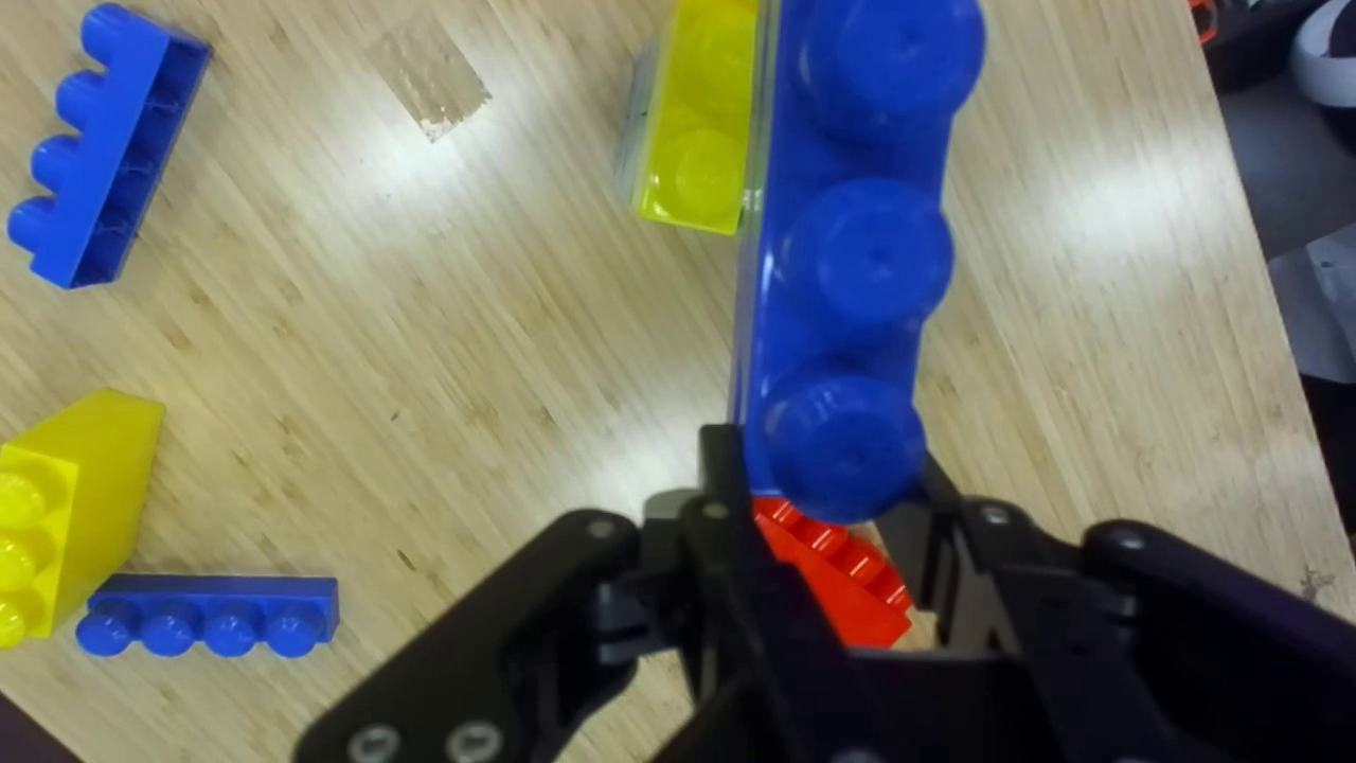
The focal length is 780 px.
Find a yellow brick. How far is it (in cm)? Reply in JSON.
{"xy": [77, 462], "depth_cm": 34.0}
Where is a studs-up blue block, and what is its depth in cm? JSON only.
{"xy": [162, 610], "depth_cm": 41.8}
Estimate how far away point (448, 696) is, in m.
0.085
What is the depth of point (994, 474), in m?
0.479
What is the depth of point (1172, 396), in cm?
47.4
